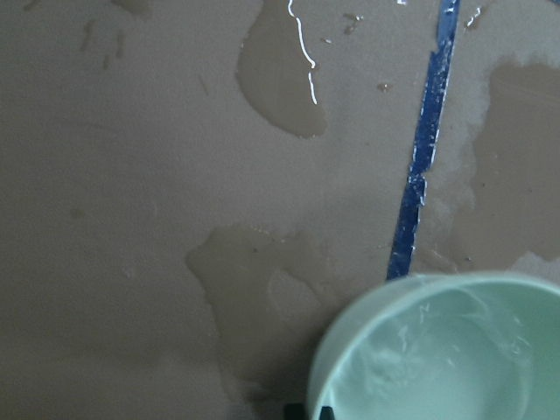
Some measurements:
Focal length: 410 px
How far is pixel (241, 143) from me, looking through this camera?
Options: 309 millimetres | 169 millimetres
169 millimetres

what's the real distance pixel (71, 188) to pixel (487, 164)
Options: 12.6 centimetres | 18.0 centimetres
18.0 centimetres

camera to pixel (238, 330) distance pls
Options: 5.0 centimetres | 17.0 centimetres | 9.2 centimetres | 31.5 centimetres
17.0 centimetres

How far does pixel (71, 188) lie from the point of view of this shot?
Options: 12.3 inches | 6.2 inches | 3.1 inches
6.2 inches

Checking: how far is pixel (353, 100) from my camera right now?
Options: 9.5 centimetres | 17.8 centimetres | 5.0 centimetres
17.8 centimetres

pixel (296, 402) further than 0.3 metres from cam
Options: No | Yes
No

